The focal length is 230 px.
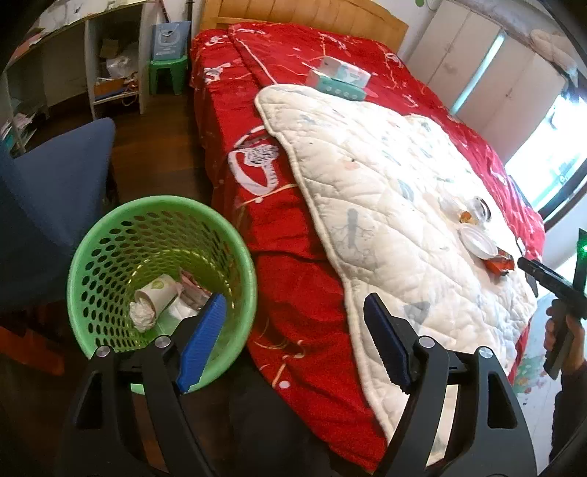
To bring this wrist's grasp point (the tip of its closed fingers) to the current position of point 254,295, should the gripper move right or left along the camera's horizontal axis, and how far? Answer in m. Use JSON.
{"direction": "left", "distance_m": 0.049}

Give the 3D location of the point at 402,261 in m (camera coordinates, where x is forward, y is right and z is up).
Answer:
(0.237, 0.122, -0.028)

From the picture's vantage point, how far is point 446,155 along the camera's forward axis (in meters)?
0.60

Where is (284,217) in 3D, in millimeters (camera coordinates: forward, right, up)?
(325, -16, 27)

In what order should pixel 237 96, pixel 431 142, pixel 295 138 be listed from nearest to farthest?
1. pixel 295 138
2. pixel 237 96
3. pixel 431 142

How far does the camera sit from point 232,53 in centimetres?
68.7

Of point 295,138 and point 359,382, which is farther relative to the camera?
point 295,138

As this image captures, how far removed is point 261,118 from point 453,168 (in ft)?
1.87

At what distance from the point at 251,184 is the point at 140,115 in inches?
50.60

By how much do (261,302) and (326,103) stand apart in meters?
0.41

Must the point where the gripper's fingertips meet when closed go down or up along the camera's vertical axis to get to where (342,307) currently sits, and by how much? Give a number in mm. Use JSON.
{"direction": "down", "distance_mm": 46}

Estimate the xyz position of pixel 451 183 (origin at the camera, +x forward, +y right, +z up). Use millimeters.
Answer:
(448, 380, 130)

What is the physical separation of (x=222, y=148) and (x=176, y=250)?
0.737 feet

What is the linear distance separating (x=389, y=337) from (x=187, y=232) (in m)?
0.34

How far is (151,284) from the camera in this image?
1.228ft

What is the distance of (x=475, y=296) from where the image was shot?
0.25m

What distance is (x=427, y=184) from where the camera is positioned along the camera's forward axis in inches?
15.55

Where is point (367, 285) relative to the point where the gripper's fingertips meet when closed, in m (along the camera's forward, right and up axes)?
(0.108, 0.080, -0.019)

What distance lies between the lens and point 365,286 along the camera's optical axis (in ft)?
0.79

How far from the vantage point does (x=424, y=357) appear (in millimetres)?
63

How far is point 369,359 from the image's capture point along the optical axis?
0.21 meters

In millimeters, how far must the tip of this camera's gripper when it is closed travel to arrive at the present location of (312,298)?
140

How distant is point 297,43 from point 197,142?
2.557 feet

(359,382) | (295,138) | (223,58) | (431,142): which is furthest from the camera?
(223,58)

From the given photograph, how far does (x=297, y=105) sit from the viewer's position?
1.317ft

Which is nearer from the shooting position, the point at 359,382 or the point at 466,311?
the point at 359,382

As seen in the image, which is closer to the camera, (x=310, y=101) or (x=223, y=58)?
(x=310, y=101)
